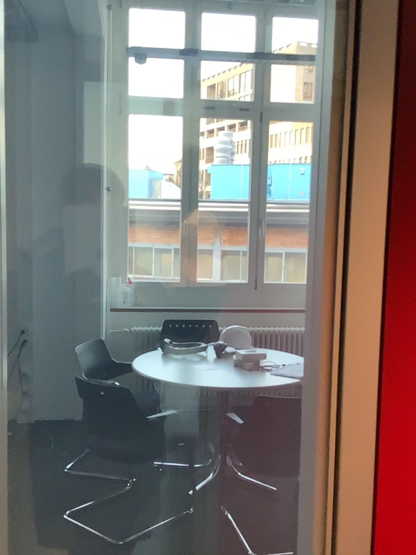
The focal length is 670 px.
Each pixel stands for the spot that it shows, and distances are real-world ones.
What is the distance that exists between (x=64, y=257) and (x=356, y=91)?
114cm

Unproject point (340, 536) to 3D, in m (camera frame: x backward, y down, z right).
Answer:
(-0.91, 0.36, 0.18)

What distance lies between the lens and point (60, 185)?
227cm

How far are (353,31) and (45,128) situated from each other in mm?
1619

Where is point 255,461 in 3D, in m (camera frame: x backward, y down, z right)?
(-3.52, 0.98, 0.25)

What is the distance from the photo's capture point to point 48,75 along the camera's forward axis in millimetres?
2284

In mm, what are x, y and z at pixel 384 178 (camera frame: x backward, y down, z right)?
(-874, -129, 232)

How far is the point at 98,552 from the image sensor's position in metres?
3.26

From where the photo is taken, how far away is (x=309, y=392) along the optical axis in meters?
0.92

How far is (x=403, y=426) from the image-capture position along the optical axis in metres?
0.91

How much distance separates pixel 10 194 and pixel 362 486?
1661mm

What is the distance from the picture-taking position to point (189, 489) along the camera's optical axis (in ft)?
13.1

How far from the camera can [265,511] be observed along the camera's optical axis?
3676 mm

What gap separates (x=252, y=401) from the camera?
323 cm

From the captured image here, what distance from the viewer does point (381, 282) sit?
889mm
